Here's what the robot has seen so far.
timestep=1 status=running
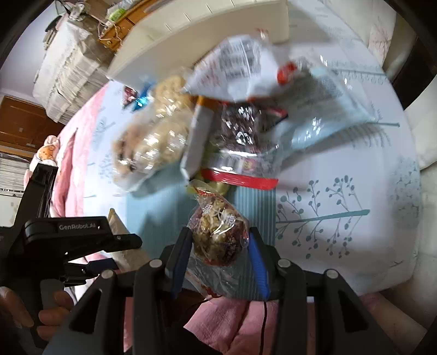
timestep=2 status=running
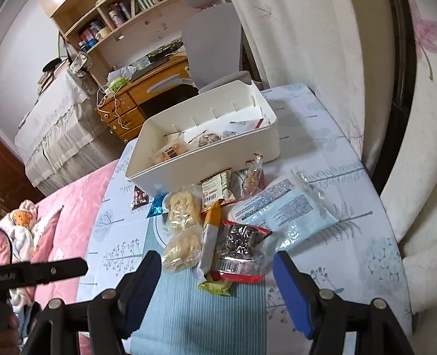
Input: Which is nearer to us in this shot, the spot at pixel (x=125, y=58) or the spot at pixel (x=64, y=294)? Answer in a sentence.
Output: The spot at pixel (x=64, y=294) is closest.
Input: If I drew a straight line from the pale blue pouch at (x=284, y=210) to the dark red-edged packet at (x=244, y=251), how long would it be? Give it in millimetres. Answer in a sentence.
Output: It comes to 81 millimeters.
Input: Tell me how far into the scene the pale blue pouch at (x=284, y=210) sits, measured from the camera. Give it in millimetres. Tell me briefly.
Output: Somewhere near 269 millimeters.
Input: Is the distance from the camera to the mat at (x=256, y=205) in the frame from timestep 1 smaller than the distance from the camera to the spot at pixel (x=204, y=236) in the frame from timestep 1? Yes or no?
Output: No.
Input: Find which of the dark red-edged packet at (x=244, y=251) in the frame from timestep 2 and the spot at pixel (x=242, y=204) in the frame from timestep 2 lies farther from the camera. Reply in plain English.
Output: Looks like the spot at pixel (x=242, y=204) in the frame from timestep 2.
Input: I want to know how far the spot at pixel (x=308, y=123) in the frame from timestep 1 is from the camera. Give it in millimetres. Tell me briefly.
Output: Depth: 128 millimeters.
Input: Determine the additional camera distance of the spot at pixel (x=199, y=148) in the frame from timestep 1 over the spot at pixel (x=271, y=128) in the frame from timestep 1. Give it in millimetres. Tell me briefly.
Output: Around 27 millimeters, I think.
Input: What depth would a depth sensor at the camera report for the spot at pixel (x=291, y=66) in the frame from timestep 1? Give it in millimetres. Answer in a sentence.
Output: It's roughly 90 millimeters from the lens.
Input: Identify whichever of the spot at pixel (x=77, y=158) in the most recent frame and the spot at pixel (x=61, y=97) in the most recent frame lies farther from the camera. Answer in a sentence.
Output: The spot at pixel (x=77, y=158) in the most recent frame is farther.
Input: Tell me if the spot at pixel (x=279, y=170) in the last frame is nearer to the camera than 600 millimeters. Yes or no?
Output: Yes.
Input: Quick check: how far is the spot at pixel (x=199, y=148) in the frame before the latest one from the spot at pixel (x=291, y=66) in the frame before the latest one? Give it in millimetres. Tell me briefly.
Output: Somewhere around 115 millimeters.
